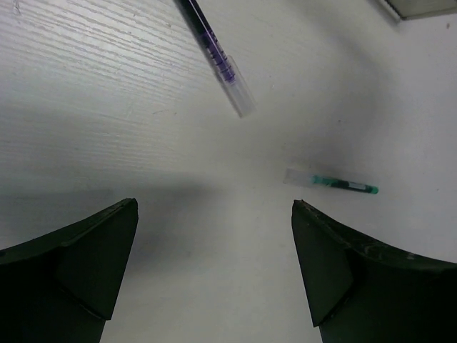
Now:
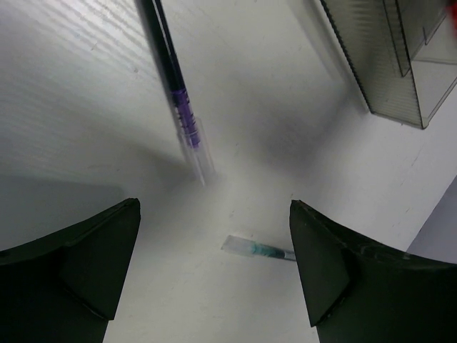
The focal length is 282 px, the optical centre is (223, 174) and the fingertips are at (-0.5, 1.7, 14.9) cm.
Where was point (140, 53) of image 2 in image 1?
[169, 10]
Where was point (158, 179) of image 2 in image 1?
[209, 117]
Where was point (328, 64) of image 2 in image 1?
out of view
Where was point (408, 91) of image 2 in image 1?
out of view
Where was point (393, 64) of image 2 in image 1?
out of view
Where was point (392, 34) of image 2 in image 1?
out of view
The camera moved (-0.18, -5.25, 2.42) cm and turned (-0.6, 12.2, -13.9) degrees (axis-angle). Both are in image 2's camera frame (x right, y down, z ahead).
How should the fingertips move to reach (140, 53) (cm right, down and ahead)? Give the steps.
In image 1: (169, 10)
Lens distortion: small
Without the rotation = (169, 10) rotated by (0.6, -12.2, 13.9) degrees = (148, -19)
Shift in y = -19 - 53 = -72 px
Pixels from centre = -19 - 174 = -193 px
Depth = (focal length * move down - pixels from centre * move ahead) / shift = (282 * (-5.25) - (-193) * 2.42) / (-72) = (-1480.5 - (-467.06)) / (-72) = -1013.44 / (-72) = 14.1 cm
Right of the camera = (x - centre x) * depth / focal length = (140 - 223) * 14.1 / 282 = -4.1 cm
Down from the camera = (y - centre y) * depth / focal length = (53 - 174) * 14.1 / 282 = -6.0 cm
From the fingertips = (right, down, depth) - fingertips = (-4.1, -6.0, 14.1) - (-0.5, 1.7, 14.9) = (-3.6, -7.7, -0.8) cm
Between the fingers? no
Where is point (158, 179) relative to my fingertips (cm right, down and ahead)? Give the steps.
In image 1: (209, 117)
Lens distortion: small
Without the rotation = (209, 117) rotated by (0.6, -12.2, 13.9) degrees = (163, 103)
Shift in y = 103 - 179 = -76 px
Pixels from centre = 103 - 174 = -71 px
Depth = (focal length * move down - pixels from centre * move ahead) / shift = (282 * (-5.25) - (-71) * 2.42) / (-76) = (-1480.5 - (-171.82)) / (-76) = -1308.68 / (-76) = 17.2 cm
Right of the camera = (x - centre x) * depth / focal length = (158 - 223) * 17.2 / 282 = -4.0 cm
Down from the camera = (y - centre y) * depth / focal length = (179 - 174) * 17.2 / 282 = 0.3 cm
From the fingertips = (right, down, depth) - fingertips = (-4.0, 0.3, 17.2) - (-0.5, 1.7, 14.9) = (-3.5, -1.4, 2.3) cm
Between the fingers? no
